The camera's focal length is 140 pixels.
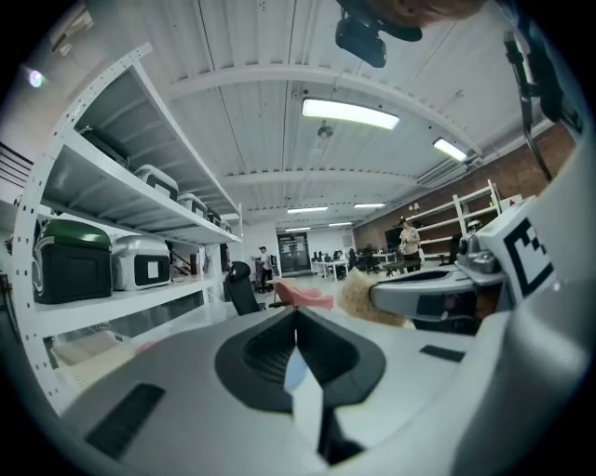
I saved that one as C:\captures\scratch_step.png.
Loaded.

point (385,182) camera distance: 10.5 feet
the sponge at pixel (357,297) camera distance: 0.5 feet
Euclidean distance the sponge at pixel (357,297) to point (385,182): 13.5 feet
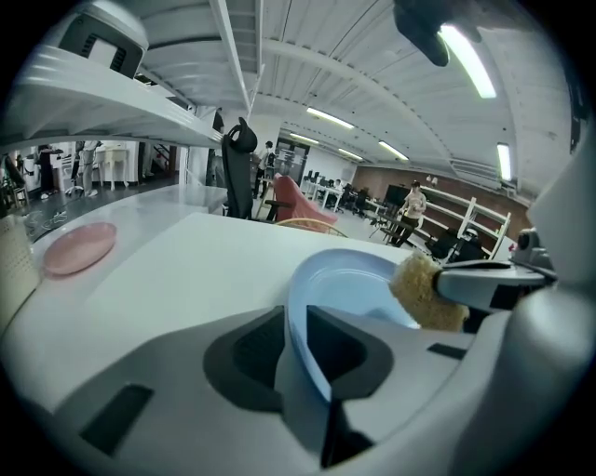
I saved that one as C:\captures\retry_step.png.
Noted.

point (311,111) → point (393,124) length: 6.5 feet
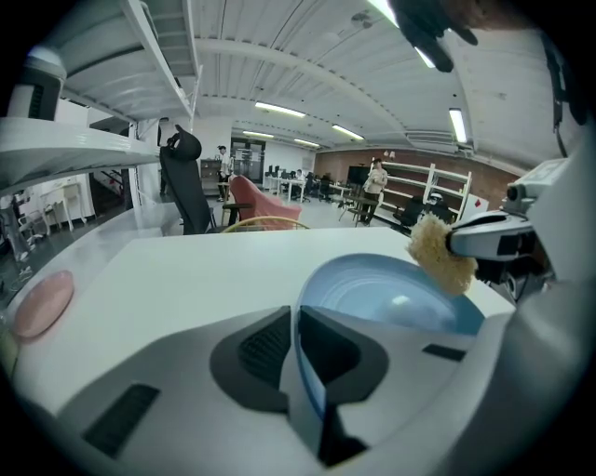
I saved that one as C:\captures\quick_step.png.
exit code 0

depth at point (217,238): 0.9 feet
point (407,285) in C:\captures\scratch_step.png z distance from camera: 0.4 feet
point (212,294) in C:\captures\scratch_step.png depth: 5.7 feet
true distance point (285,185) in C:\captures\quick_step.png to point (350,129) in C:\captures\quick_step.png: 10.3 feet
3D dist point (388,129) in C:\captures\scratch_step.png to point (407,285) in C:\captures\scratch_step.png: 9.1 feet
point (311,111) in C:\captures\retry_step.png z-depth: 8.2 feet
